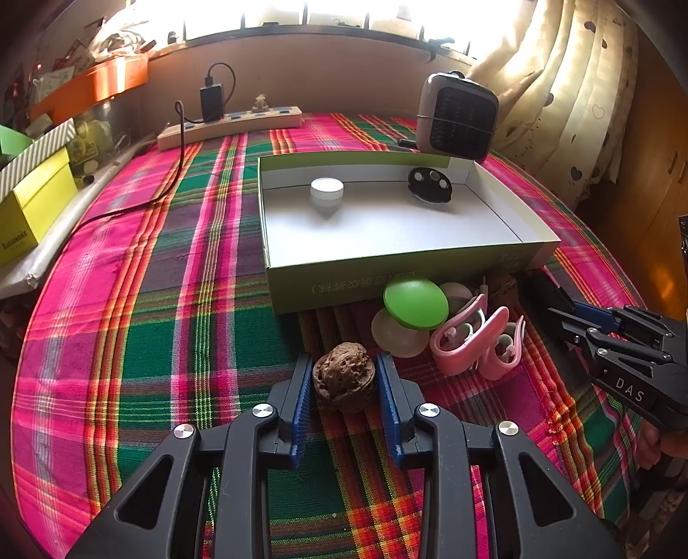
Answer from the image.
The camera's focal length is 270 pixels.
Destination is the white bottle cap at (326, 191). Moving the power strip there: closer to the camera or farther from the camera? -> Closer.
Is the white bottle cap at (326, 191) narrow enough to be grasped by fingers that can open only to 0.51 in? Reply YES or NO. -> NO.
